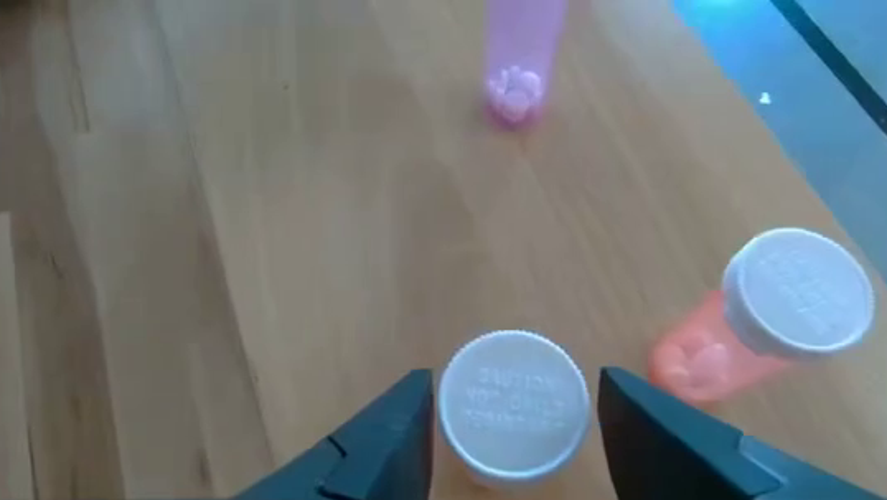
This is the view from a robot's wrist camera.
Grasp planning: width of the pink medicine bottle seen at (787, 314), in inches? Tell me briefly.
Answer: It's about 1.0 inches across.
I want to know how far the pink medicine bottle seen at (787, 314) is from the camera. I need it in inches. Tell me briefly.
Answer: It's roughly 3.9 inches from the lens.
